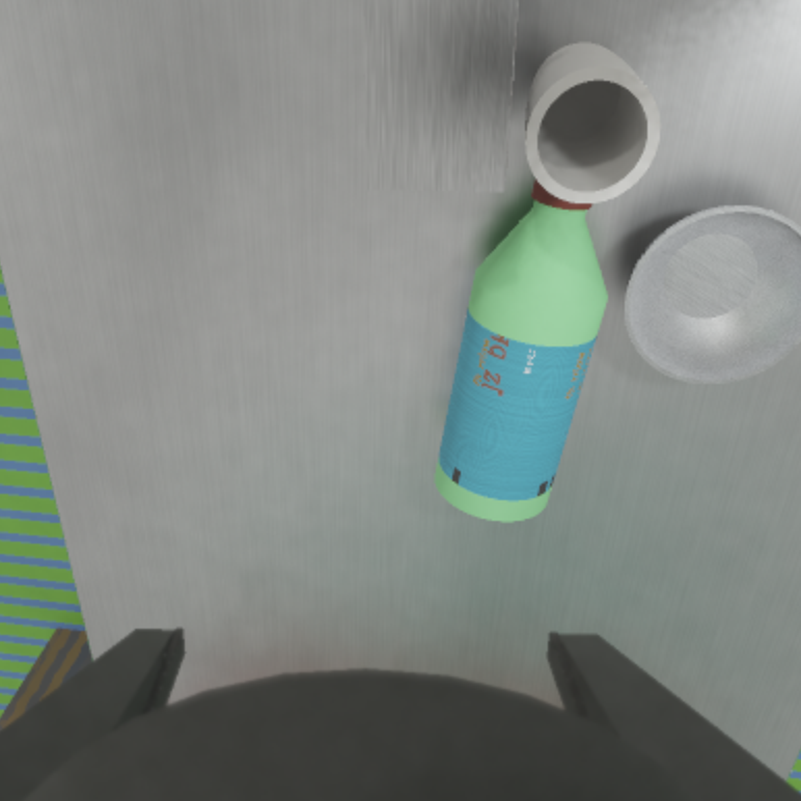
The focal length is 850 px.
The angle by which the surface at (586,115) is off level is 0 degrees.
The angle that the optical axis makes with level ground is 61 degrees.
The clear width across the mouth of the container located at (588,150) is 0.04 metres.
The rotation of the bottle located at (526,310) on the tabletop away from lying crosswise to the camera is 82 degrees.
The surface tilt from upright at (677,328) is 45 degrees.
